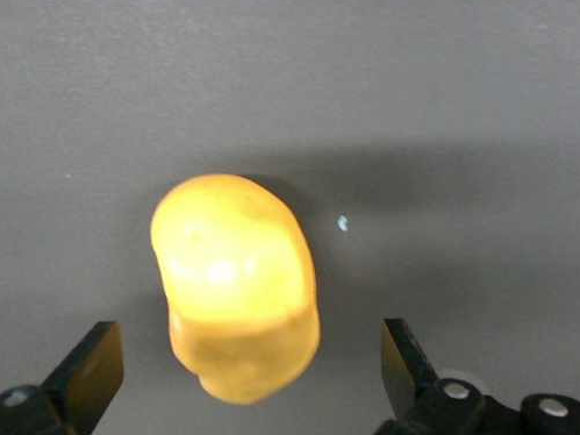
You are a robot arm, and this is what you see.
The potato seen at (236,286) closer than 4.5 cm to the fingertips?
yes

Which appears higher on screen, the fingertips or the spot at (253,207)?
the spot at (253,207)

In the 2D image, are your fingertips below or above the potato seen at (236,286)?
below

